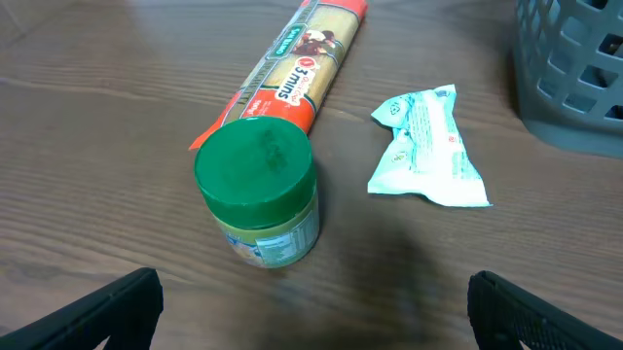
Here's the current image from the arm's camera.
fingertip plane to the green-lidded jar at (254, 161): 8.6 cm.
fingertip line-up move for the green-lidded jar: Left by 3.1 cm and up by 0.3 cm.
